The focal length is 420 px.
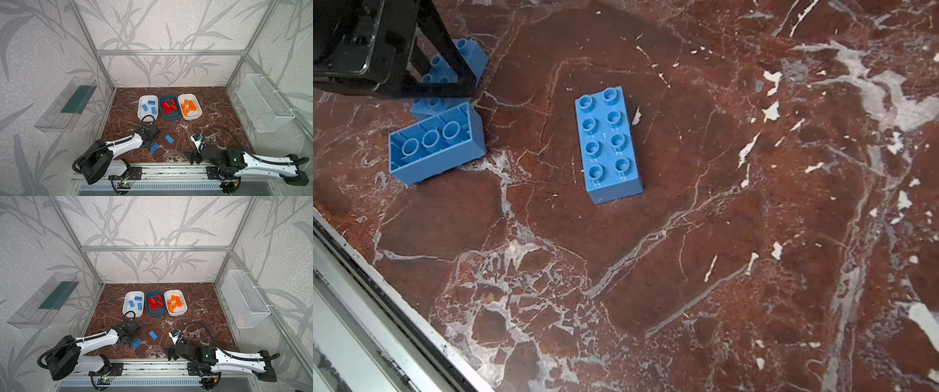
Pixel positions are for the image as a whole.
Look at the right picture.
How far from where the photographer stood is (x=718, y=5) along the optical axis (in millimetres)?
302

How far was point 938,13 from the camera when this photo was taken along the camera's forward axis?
0.869ft

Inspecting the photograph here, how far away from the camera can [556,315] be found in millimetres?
240

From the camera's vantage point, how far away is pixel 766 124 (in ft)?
0.85

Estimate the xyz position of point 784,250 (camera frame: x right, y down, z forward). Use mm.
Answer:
(84, 28, 229)

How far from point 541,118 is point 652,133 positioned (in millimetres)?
83

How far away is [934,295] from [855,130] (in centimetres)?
8.9

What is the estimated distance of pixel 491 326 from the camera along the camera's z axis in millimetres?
245

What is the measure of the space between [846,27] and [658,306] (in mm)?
200

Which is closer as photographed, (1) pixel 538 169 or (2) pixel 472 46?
(1) pixel 538 169

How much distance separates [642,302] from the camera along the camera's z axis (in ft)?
0.76

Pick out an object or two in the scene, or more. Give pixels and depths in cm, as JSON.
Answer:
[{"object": "tipped blue brick", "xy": [436, 143], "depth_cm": 28.1}, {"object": "flat blue brick", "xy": [608, 144], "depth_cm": 25.4}]

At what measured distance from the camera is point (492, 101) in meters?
0.31

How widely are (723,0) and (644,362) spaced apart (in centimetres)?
23.4

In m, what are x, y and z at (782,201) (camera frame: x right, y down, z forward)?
(0.086, 0.004, 0.239)

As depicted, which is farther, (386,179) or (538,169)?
(386,179)

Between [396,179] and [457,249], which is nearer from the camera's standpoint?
[457,249]

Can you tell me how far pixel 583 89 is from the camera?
0.30 m
